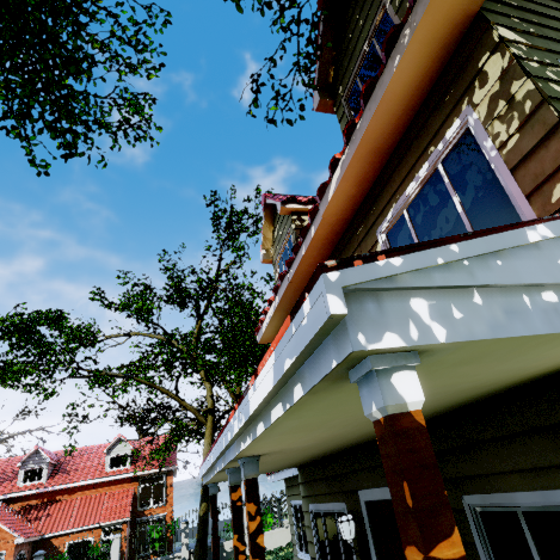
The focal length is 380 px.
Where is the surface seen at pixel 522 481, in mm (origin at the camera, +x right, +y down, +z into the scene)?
(1868, 1543, 2895)

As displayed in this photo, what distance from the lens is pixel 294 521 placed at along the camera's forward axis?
11989 mm

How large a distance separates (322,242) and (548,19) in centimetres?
389

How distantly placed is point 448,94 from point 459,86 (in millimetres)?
157

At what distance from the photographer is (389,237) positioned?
4718 millimetres

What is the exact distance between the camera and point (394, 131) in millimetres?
4211

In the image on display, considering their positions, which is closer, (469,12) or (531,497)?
(531,497)

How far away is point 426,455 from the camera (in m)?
1.25

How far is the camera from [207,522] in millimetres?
20968

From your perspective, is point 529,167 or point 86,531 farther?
point 86,531

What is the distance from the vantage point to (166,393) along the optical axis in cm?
2348

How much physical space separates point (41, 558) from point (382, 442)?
25.3m

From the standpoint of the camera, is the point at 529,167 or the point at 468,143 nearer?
the point at 529,167

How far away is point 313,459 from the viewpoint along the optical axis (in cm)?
672

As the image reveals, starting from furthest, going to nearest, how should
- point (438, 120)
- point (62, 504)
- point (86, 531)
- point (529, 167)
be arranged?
point (62, 504) > point (86, 531) > point (438, 120) > point (529, 167)

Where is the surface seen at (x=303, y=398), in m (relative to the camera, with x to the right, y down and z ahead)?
(0.12, 0.55, 1.83)

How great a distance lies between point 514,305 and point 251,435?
216cm

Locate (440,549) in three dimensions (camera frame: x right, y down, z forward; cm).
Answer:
(47, 78, 113)

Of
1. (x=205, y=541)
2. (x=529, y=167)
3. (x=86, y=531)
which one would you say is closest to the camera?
(x=529, y=167)

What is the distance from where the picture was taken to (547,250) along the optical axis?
5.61 ft

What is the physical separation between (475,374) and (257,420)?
1497 millimetres

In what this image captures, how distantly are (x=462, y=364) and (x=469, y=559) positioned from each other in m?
2.87

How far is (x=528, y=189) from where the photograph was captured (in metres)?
2.69
